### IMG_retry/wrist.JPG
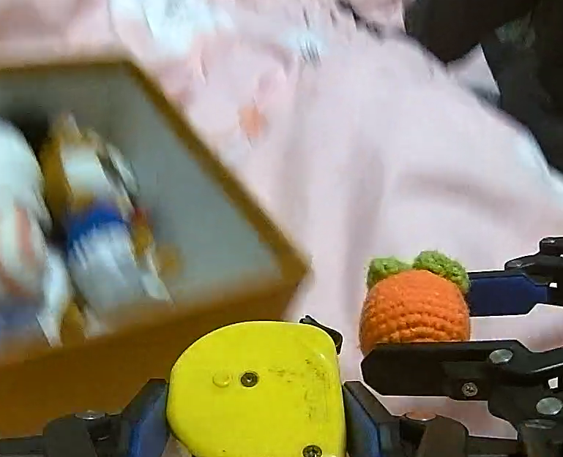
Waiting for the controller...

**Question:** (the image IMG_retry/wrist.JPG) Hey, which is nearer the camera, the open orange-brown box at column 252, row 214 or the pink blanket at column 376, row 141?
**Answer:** open orange-brown box

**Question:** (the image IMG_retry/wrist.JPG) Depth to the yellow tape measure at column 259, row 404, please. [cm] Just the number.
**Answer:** 13.2

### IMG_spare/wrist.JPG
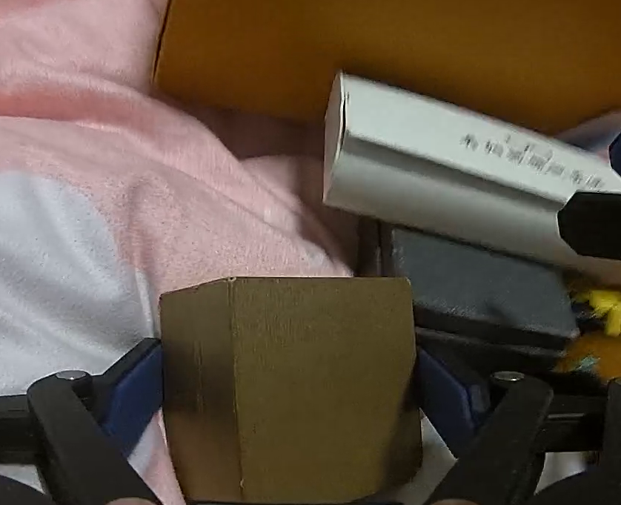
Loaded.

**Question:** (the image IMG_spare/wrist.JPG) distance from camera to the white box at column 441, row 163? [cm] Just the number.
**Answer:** 17.2

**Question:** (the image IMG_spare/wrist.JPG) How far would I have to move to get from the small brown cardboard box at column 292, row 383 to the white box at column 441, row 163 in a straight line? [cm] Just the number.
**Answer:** 9.1

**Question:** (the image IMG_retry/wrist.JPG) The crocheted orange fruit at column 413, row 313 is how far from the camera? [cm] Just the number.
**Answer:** 17.8

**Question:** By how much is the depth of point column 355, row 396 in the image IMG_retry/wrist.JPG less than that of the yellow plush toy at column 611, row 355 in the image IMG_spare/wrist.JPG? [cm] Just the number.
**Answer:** 6.2

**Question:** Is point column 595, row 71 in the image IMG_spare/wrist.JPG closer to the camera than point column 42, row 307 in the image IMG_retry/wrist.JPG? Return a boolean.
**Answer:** true

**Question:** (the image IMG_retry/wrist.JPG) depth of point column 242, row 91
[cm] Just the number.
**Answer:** 47.3

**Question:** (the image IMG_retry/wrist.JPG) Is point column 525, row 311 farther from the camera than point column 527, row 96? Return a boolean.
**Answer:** false

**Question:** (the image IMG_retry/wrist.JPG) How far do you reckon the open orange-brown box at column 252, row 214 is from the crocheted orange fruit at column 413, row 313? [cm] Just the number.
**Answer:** 10.2

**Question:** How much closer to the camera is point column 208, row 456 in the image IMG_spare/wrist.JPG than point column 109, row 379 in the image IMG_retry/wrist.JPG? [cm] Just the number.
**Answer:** 7.7

